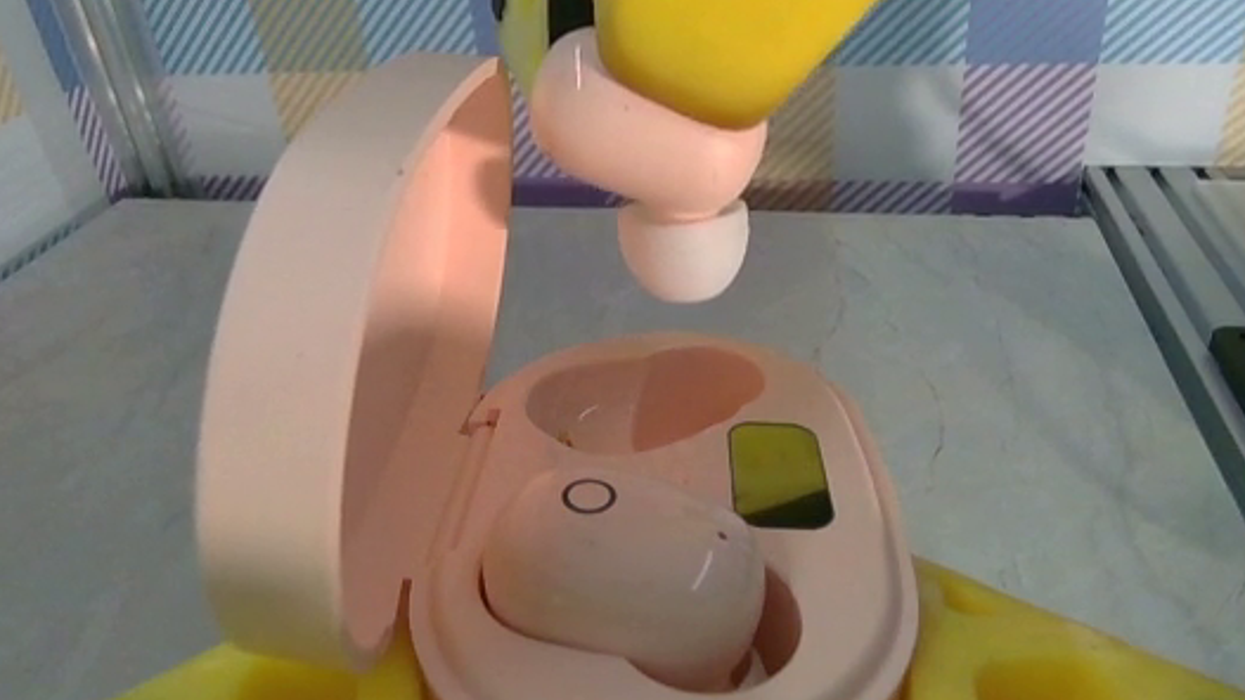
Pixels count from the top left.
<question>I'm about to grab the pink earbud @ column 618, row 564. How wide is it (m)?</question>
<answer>0.013 m</answer>
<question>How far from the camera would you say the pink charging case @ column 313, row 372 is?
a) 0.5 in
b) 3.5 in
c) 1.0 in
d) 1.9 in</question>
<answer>d)</answer>
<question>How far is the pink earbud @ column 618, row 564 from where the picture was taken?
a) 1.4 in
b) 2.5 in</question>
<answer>b)</answer>
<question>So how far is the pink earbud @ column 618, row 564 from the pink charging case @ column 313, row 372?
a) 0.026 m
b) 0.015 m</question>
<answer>a)</answer>
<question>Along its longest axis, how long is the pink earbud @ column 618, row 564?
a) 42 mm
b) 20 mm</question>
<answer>b)</answer>
